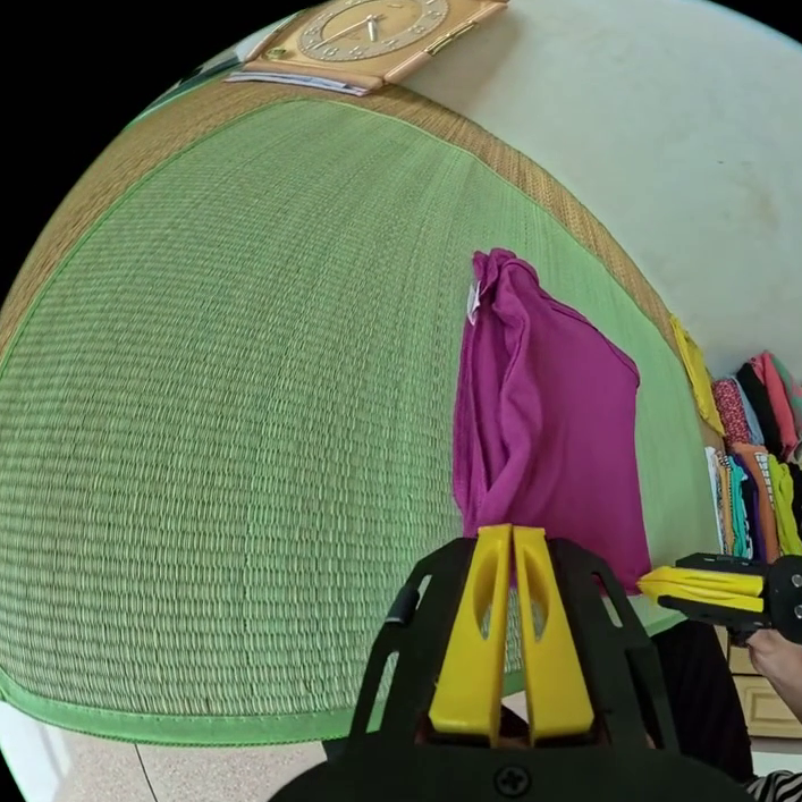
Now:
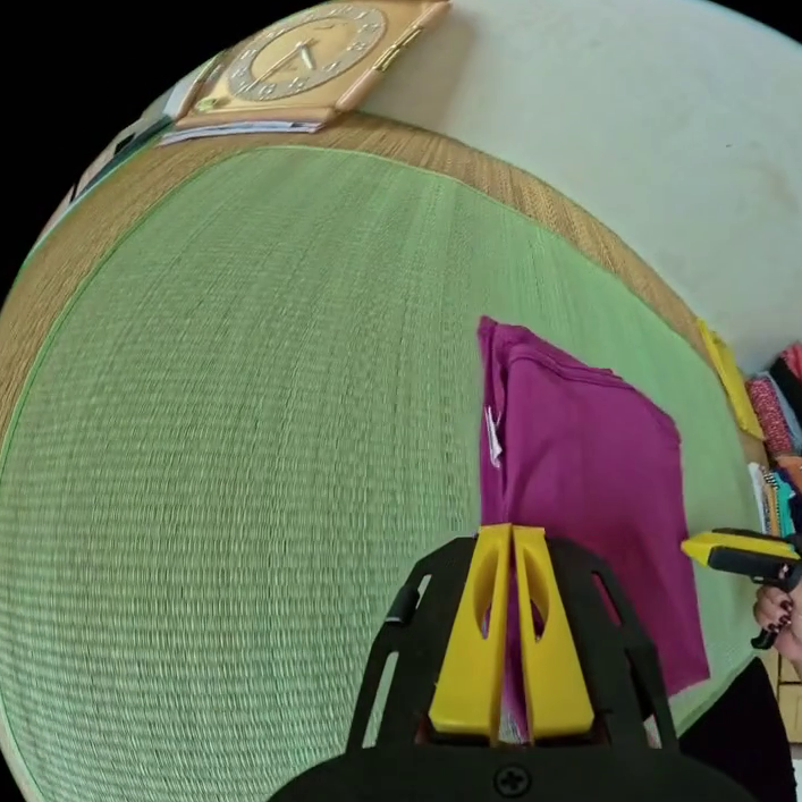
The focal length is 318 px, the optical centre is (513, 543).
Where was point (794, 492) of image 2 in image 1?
[747, 475]
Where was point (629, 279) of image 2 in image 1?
[608, 268]
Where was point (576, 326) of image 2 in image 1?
[554, 287]
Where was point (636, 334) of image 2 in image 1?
[608, 309]
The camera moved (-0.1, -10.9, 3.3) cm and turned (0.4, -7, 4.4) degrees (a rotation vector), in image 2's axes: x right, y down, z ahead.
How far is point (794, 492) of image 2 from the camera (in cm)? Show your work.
Same point in image 1: (747, 475)
Lens distortion: too large to triangulate
Depth by eye ~ 66.3 cm
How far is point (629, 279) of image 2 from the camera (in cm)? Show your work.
Same point in image 1: (608, 268)
Lens distortion: too large to triangulate
Depth by eye ~ 53.0 cm
